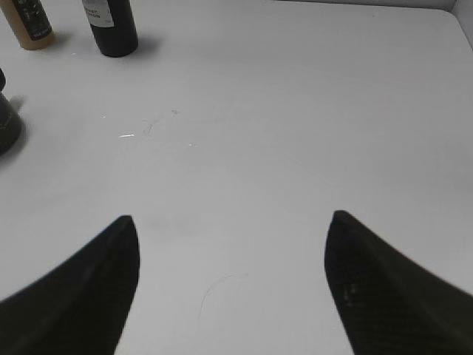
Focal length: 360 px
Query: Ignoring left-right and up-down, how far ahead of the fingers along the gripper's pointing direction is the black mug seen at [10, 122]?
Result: Approx. 300 mm.
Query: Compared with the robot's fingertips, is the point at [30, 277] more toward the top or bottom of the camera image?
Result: The point at [30, 277] is nearer the bottom of the camera image than the robot's fingertips.
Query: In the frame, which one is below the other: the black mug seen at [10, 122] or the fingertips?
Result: The fingertips appear below the black mug seen at [10, 122] in the frame.
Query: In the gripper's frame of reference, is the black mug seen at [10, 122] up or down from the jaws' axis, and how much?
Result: Move the gripper 54 mm down.
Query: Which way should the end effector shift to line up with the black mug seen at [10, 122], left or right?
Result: My answer: left.
